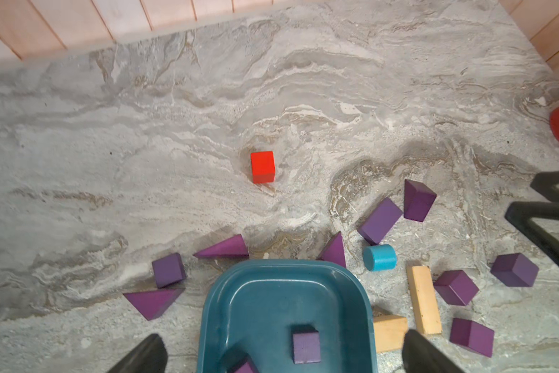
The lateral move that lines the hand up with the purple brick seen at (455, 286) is 8.1 inches to the right.
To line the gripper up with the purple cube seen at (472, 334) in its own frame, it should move 8.5 inches to the right and 6.3 inches down.
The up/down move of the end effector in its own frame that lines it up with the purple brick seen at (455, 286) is 4.9 inches down.
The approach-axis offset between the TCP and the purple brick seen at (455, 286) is 6.1 inches.
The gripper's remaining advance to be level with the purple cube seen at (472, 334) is 4.8 inches.
